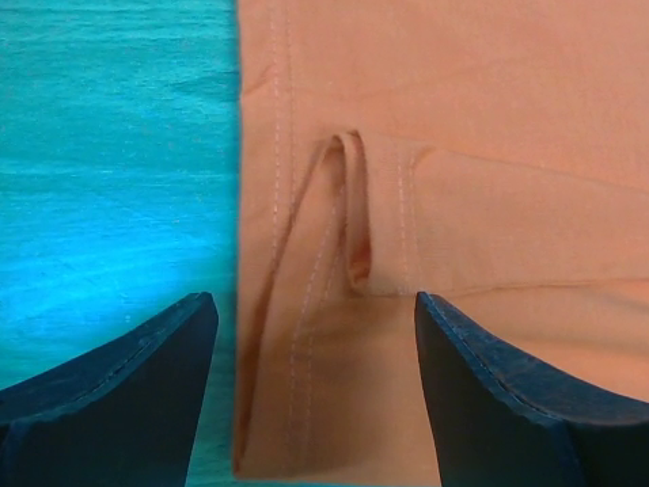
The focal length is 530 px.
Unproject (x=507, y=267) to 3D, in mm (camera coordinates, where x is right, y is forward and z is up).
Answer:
(64, 185, -9)

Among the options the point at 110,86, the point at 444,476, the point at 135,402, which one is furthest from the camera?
the point at 110,86

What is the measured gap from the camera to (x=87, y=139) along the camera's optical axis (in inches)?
6.62

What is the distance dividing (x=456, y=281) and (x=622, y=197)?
74mm

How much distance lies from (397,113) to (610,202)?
0.285 ft

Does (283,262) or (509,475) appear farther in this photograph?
(283,262)

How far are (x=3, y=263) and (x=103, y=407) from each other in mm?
103

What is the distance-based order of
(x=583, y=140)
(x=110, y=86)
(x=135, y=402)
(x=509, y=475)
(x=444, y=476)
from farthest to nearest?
(x=583, y=140) > (x=110, y=86) > (x=444, y=476) > (x=135, y=402) > (x=509, y=475)

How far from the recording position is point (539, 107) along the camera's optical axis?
193mm

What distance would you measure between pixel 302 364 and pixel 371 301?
0.03 meters

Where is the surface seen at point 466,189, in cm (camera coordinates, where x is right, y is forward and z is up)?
(5.0, 18.6, 1.9)

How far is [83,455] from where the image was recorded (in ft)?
0.25

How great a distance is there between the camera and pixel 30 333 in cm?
16.0

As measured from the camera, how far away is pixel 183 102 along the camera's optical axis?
174mm

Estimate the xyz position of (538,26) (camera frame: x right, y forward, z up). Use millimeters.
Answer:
(80, 196, 81)

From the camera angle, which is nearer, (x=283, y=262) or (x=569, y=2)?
(x=283, y=262)

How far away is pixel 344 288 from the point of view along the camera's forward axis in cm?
17.6

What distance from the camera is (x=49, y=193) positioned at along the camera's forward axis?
6.50 inches

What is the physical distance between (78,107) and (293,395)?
0.11m

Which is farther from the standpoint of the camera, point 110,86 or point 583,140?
point 583,140

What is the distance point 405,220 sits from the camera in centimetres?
17.1

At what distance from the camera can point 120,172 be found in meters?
0.17

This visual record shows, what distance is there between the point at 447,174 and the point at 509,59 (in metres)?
0.05
